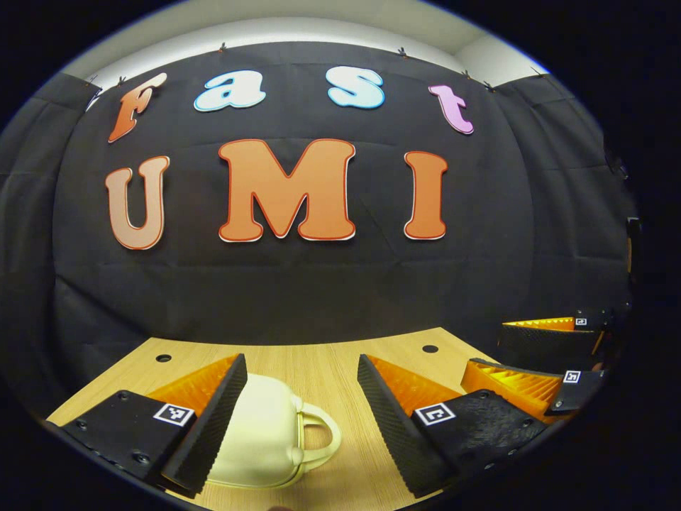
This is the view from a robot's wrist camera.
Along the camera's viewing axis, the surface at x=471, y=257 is 71.7cm out.
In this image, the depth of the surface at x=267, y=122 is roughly 52.5cm.
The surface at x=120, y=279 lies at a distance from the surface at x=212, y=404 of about 85.5cm.
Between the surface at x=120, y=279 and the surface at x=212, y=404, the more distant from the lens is the surface at x=120, y=279.
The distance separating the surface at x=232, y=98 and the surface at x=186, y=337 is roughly 96.0cm.
